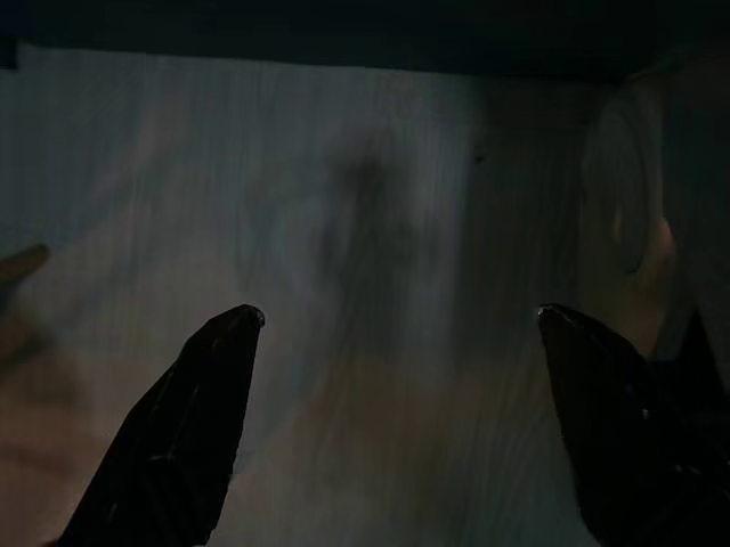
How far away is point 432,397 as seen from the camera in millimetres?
425

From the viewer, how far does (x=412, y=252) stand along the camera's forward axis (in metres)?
0.42

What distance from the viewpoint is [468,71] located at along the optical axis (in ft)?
1.29

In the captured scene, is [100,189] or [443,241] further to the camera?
[100,189]

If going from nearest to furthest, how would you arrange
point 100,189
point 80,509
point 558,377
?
point 80,509, point 558,377, point 100,189

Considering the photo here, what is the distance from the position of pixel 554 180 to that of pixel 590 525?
1.149 ft

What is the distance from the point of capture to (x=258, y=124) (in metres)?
0.45

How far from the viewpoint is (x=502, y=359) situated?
408mm

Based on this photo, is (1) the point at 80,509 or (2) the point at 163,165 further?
(2) the point at 163,165

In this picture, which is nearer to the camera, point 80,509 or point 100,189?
point 80,509

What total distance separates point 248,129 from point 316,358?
0.770ft

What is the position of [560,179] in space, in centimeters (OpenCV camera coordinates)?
(16.1, -7.8, 38.8)

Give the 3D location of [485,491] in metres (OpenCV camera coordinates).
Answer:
(0.105, 0.198, 0.418)

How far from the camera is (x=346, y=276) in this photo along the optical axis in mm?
442

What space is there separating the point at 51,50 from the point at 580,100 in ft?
1.79

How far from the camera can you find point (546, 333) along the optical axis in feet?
0.36

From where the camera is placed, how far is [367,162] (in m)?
0.43

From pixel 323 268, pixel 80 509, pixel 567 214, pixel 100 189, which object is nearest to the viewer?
pixel 80 509

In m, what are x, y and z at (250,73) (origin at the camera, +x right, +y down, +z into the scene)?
(-0.114, -0.192, 0.449)

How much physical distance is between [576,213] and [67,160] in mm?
531

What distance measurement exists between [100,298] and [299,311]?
0.24 m

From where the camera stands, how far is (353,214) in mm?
438

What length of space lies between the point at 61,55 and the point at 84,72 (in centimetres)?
4.1
